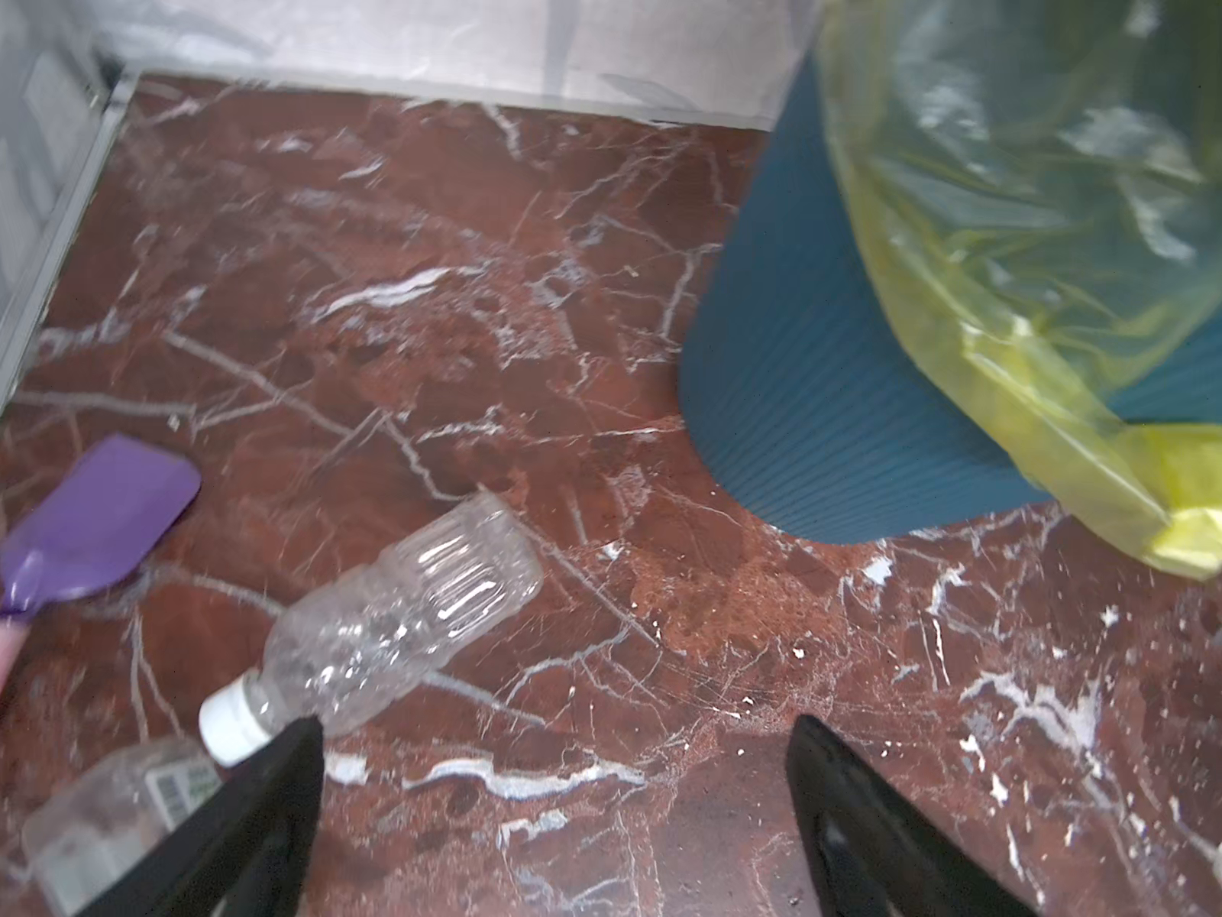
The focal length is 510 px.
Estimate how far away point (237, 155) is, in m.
0.39
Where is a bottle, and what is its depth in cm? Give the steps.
Position in the image: (380, 628)
Opposite edges: (328, 585), (404, 693)
Apparent size = √((404 − 328)² + (693 − 585)²) = 132 px
Real size ≈ 5.9 cm
Depth = focal length × real size ÷ apparent size = 510 × 5.9 ÷ 132 = 22.8 cm
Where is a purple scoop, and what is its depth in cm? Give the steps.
Position in the image: (79, 542)
Opposite edges: (50, 494), (130, 572)
Apparent size = √((130 − 50)² + (572 − 494)²) = 112 px
Real size ≈ 6.1 cm
Depth = focal length × real size ÷ apparent size = 510 × 6.1 ÷ 112 = 27.8 cm
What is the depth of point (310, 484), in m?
0.31
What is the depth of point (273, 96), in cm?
41.5
